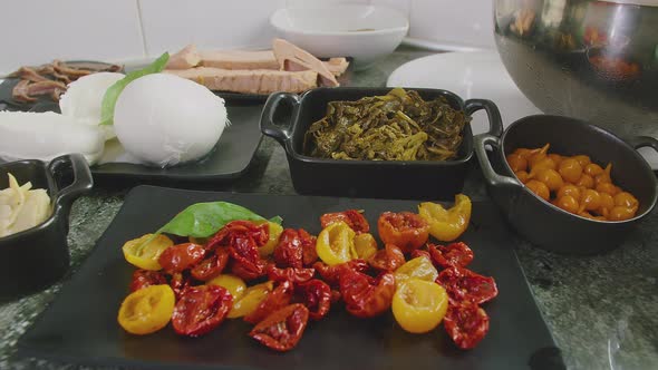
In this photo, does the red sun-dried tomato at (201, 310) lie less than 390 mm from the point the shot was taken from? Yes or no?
No

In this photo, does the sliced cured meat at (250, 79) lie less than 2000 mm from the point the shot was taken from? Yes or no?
Yes

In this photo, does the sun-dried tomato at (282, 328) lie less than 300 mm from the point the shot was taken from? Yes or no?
No

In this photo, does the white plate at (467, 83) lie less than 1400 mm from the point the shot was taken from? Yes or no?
Yes

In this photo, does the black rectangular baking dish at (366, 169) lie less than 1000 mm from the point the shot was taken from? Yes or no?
Yes

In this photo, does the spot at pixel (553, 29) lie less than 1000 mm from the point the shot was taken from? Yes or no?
Yes

